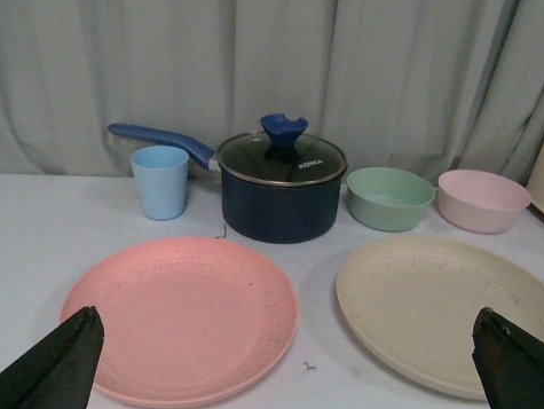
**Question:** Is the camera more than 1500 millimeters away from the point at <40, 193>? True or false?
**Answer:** false

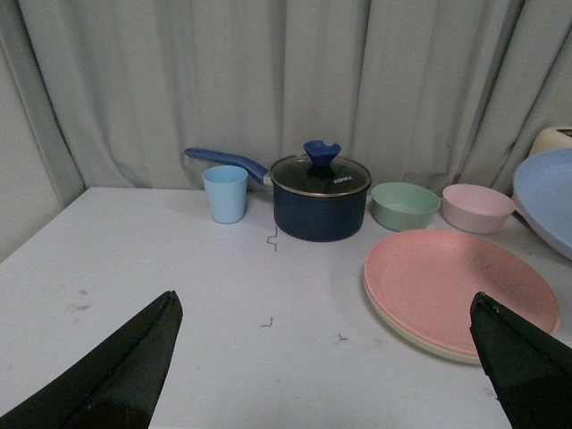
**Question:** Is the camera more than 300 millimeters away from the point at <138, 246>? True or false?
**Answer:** true

